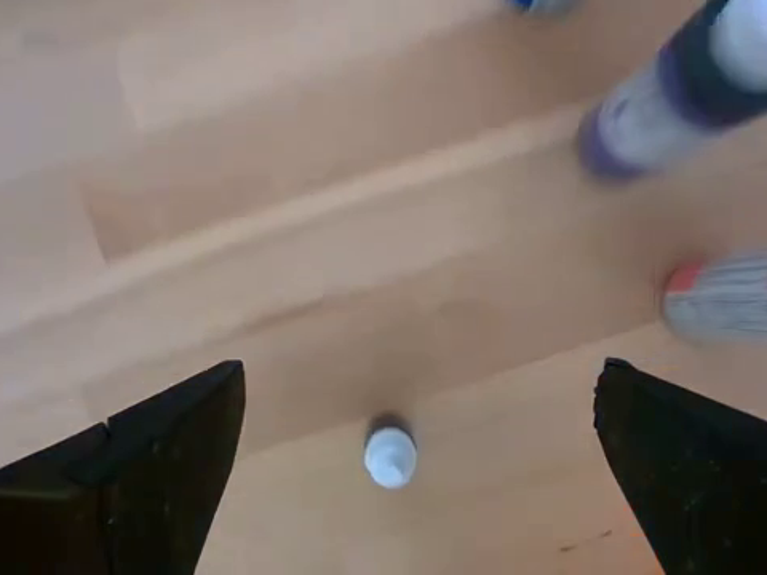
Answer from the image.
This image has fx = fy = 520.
To be aimed dead at the white-capped food coloring bottle located at (387, 456), I should move in my camera view down.
